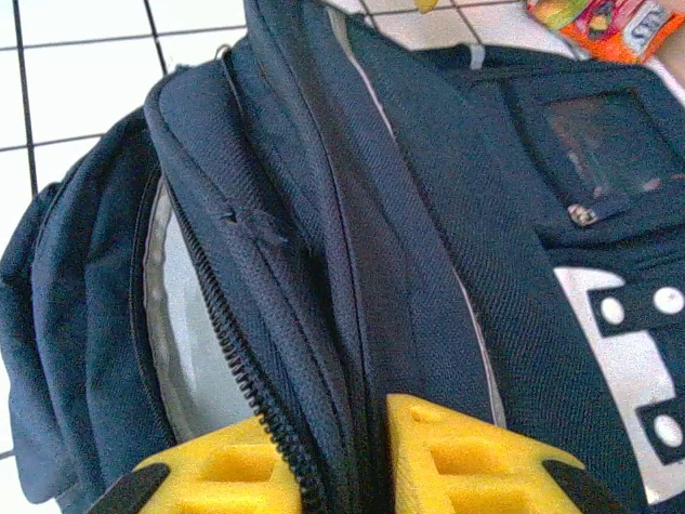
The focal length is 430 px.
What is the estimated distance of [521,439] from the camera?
68 mm

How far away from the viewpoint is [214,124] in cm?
11.4

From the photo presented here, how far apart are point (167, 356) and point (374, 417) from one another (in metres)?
0.125

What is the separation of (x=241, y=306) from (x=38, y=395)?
0.463 ft

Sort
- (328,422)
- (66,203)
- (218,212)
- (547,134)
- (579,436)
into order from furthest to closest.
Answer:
(547,134)
(66,203)
(579,436)
(218,212)
(328,422)

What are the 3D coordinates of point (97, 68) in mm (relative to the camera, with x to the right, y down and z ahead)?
(-193, -148, 335)

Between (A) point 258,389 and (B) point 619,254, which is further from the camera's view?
(B) point 619,254

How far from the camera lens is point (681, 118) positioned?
29.6 centimetres

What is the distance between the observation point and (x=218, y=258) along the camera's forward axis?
0.089 metres

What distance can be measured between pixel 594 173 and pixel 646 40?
0.271 metres

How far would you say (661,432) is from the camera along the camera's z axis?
200 mm

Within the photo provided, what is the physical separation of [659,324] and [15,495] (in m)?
0.339

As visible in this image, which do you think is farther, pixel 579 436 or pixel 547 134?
pixel 547 134

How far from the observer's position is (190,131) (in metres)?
0.112

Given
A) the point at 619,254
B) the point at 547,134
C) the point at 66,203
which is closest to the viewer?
the point at 66,203

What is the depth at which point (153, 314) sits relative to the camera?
0.607ft

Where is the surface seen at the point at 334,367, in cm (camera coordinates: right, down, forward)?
(-0.1, 2.0, 7.8)

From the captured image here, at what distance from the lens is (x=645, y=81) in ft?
1.011

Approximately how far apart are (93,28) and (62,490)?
0.350 meters

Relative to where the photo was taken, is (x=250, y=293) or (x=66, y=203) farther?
(x=66, y=203)

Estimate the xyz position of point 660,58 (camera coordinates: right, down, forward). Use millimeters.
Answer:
(350, -218, 468)

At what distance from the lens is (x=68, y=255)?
0.182m

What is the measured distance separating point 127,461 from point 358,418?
11.7 centimetres
